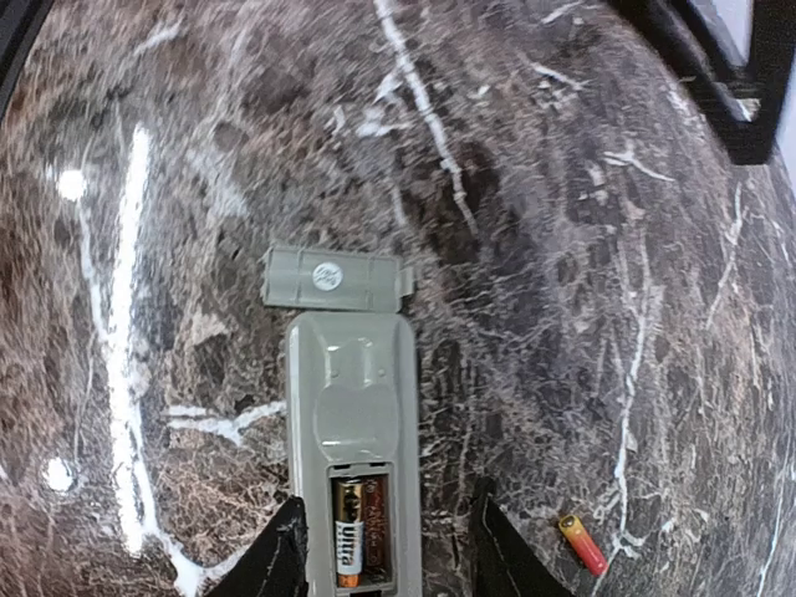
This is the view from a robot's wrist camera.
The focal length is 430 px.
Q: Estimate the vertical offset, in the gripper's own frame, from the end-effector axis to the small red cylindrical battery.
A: 0.087 meters down
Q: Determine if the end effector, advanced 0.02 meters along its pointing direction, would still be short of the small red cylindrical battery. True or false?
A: true
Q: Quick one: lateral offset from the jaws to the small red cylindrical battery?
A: 0.089 meters right
